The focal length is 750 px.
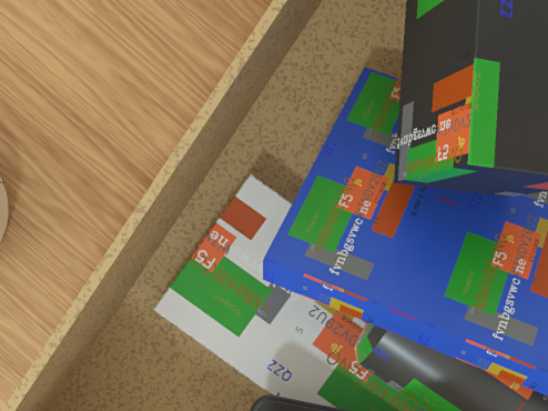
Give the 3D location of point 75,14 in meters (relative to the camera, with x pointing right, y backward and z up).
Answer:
(-0.122, -0.467, 0.117)

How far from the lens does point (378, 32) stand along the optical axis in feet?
1.51

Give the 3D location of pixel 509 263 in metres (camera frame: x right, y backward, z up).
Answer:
(0.116, -0.370, -0.029)

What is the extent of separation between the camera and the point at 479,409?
37.5cm

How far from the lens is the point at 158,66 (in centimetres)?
46.6

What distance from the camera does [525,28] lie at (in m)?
0.32

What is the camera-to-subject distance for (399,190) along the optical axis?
393 millimetres

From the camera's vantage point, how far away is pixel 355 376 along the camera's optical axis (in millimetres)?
440

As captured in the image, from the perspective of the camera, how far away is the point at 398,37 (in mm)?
460

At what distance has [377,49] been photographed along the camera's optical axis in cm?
46.0

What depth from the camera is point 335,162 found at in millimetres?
402

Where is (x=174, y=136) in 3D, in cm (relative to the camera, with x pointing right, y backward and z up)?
(-6.1, -46.6, 4.3)

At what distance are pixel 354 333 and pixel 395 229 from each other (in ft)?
0.29

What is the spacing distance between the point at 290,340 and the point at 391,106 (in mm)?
147
